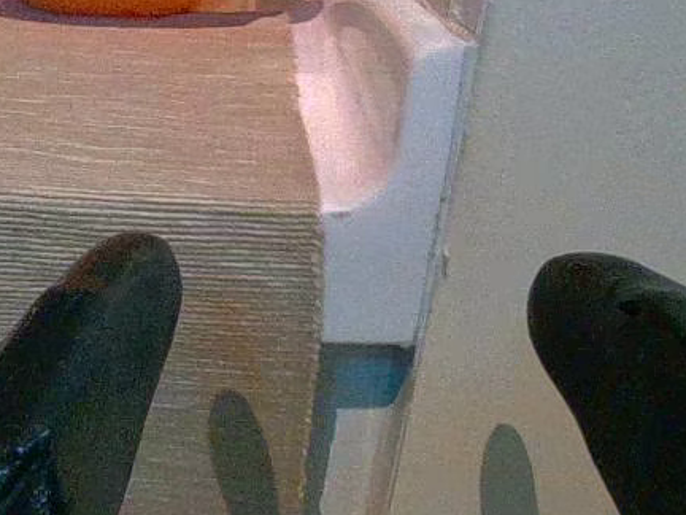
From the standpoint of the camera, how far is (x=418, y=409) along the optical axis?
165 mm

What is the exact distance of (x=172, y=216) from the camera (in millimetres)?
130

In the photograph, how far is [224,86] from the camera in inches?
8.04

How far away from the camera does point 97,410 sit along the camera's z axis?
0.225 ft

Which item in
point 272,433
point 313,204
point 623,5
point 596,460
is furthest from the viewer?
point 272,433

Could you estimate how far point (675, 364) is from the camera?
72 mm

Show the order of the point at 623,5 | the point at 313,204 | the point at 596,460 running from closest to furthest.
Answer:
the point at 596,460, the point at 623,5, the point at 313,204

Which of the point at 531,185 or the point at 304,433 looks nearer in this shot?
the point at 531,185

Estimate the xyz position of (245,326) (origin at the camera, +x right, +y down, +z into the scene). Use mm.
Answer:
(-22, 15, 144)

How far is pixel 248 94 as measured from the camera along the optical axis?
197 millimetres

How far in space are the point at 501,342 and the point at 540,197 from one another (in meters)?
0.038

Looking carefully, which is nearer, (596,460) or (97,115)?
(596,460)

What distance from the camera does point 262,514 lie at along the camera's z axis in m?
0.187

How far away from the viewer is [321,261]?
138 millimetres

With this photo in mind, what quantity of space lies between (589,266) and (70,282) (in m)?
0.071

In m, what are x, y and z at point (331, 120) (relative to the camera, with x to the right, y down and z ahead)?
(-0.003, -0.037, 0.174)

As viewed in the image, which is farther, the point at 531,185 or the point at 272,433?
the point at 272,433

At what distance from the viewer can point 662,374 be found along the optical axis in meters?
0.074

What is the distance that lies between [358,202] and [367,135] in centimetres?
2.4

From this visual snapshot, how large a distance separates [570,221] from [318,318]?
5.8 centimetres

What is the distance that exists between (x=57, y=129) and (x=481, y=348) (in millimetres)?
118

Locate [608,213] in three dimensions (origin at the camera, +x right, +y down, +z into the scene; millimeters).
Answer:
(55, -9, 136)

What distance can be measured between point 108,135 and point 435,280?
0.088m
